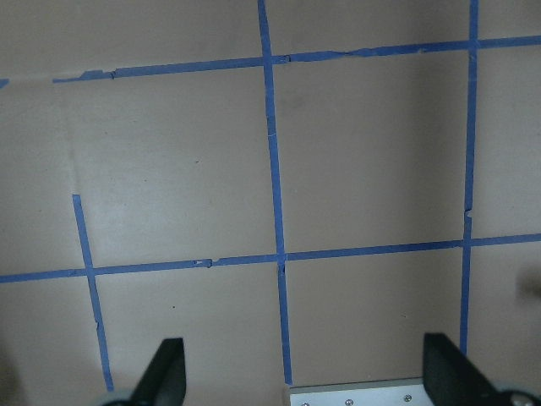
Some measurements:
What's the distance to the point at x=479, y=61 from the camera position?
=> about 45.8 centimeters
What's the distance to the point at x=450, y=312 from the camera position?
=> about 52.7 centimeters
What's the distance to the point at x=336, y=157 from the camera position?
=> about 48.1 centimeters
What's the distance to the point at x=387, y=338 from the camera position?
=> about 53.5 centimeters
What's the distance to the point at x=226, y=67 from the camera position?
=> about 45.7 centimeters
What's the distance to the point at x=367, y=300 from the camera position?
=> about 52.2 centimeters
